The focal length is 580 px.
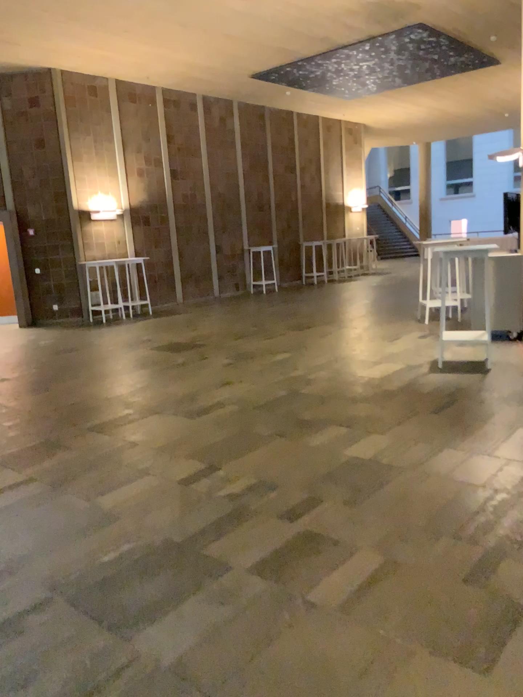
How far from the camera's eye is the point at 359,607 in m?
2.25

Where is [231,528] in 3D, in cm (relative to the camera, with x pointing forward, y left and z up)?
(292, 15, -94)

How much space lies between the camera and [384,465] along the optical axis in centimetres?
354

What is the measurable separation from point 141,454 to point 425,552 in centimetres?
209

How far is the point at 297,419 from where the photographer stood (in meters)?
4.50

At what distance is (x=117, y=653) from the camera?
6.85 feet

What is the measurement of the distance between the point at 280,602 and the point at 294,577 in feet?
0.57

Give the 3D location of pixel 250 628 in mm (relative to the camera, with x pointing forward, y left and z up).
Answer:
(2170, 36, -1081)

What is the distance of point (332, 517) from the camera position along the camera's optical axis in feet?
9.72

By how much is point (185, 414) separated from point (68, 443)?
96 cm

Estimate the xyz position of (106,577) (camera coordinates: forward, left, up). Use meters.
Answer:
(2.55, 0.68, -1.04)

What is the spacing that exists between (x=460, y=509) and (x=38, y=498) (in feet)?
7.82

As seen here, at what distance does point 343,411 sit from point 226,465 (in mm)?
1295

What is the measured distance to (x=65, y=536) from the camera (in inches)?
116

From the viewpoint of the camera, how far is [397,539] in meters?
2.71

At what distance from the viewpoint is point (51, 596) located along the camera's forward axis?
2439 millimetres

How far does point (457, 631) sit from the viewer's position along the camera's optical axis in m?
2.08
